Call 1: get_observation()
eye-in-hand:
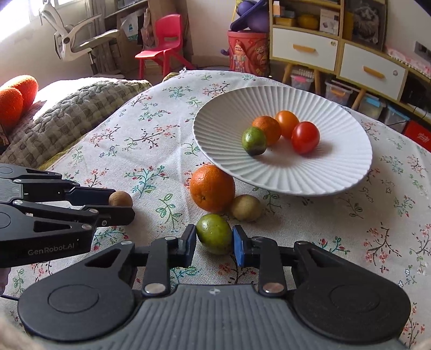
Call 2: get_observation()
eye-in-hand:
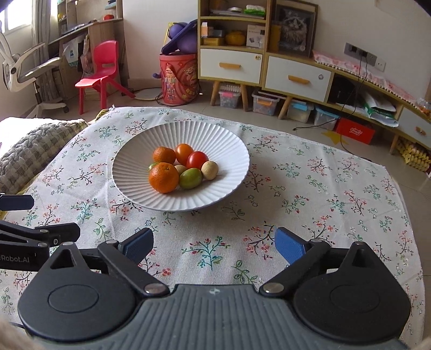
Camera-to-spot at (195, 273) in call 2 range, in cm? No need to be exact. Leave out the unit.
21
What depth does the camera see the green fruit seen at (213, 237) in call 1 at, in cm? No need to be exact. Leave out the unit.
13
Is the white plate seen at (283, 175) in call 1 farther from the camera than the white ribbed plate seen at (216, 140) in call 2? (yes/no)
no
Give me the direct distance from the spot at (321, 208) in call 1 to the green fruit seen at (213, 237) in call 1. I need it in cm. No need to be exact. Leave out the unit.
11
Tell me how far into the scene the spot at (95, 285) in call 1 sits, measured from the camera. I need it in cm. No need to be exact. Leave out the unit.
5
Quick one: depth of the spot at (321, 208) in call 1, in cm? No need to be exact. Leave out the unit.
18
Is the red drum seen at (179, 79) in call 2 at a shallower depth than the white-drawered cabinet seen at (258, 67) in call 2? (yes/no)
no
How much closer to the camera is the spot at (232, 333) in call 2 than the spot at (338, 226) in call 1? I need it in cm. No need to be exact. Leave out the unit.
12
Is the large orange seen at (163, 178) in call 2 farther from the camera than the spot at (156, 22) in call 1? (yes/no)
no
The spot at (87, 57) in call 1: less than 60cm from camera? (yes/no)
no
